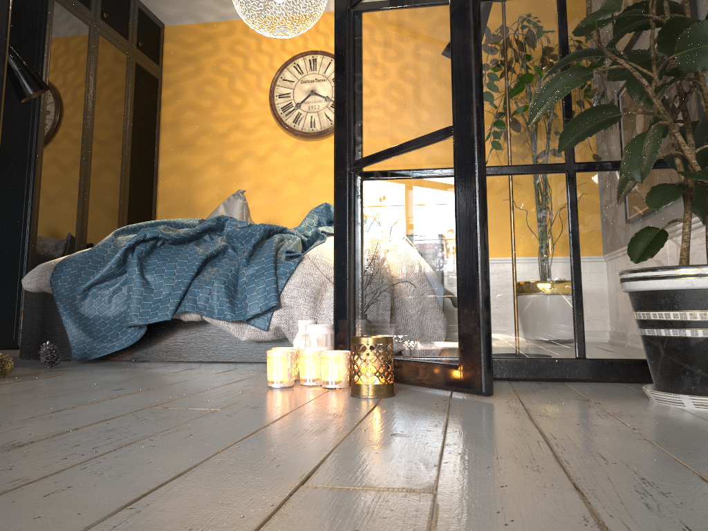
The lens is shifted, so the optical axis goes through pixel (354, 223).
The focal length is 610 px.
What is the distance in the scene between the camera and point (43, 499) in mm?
656

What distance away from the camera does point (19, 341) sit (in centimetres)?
343

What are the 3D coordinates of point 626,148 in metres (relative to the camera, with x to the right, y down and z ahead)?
(0.59, -0.16, 1.33)

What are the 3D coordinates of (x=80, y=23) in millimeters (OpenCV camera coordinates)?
(-1804, -1318, 4036)

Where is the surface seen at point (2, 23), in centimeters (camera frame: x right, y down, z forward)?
(-131, -75, 228)

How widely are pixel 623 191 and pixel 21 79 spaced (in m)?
2.60

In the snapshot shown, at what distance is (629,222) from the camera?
71.3 inches

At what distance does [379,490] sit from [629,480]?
0.30 m

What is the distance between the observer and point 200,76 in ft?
16.7

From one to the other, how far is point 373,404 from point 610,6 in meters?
0.94

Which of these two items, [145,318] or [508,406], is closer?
[508,406]

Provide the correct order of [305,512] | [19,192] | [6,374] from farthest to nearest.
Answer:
1. [19,192]
2. [6,374]
3. [305,512]

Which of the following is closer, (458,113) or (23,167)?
(458,113)

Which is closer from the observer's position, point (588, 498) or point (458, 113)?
point (588, 498)

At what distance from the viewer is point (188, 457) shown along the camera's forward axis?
2.78 ft

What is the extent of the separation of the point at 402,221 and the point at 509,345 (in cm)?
51

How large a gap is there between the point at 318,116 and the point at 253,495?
14.1 feet

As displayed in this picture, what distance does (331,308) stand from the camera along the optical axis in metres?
2.27

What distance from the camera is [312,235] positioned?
2807mm

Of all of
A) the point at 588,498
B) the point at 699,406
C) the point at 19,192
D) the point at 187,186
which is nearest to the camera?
the point at 588,498

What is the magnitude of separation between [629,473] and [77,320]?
7.66 ft

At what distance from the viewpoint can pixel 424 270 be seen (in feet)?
5.28

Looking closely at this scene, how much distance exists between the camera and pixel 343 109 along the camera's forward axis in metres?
1.99
